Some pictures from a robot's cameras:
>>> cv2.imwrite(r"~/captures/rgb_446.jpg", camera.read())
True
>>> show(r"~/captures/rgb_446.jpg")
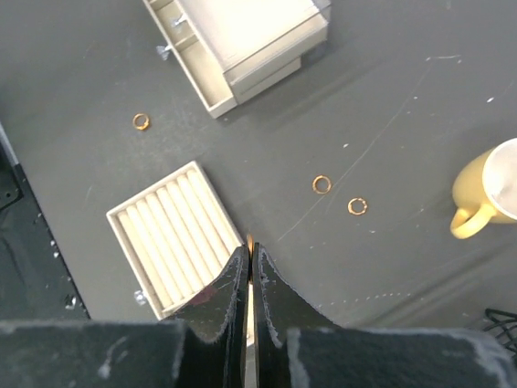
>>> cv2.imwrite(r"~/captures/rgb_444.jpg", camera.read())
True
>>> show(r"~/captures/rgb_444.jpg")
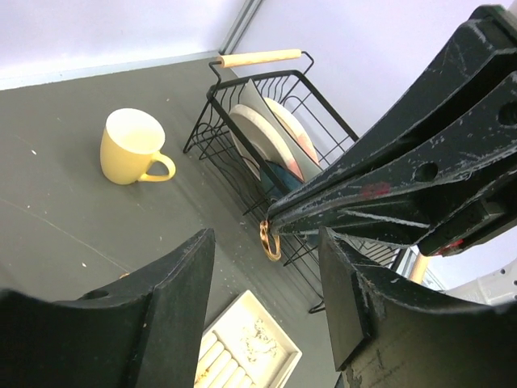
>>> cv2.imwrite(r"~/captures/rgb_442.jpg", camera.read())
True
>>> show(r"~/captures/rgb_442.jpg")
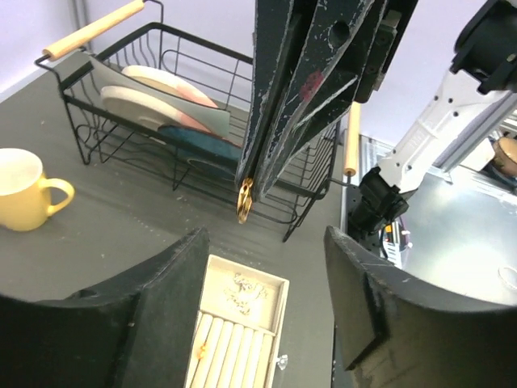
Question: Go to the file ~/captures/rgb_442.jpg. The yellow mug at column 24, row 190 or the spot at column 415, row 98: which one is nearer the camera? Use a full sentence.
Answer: When the yellow mug at column 24, row 190 and the spot at column 415, row 98 are compared by distance to the camera, the closer is the yellow mug at column 24, row 190.

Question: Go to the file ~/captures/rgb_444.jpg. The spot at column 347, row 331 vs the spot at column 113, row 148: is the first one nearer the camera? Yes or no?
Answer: Yes

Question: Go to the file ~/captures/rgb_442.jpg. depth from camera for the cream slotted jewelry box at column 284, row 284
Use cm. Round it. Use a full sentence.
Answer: The z-distance from the camera to the cream slotted jewelry box at column 284, row 284 is 49 centimeters.

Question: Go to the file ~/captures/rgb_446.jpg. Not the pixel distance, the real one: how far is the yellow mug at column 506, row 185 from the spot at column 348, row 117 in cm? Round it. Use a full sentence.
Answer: The straight-line distance between the yellow mug at column 506, row 185 and the spot at column 348, row 117 is 20 centimeters.

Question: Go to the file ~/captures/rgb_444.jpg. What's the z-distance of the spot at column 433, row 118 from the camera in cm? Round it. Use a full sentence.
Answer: The scene depth at the spot at column 433, row 118 is 12 centimeters.

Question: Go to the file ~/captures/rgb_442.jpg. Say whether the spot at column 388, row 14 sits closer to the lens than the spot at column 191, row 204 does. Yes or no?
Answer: Yes

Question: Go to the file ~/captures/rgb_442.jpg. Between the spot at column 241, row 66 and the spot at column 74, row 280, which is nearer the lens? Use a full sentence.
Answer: In the comparison between the spot at column 74, row 280 and the spot at column 241, row 66, the closer to the camera is the spot at column 74, row 280.

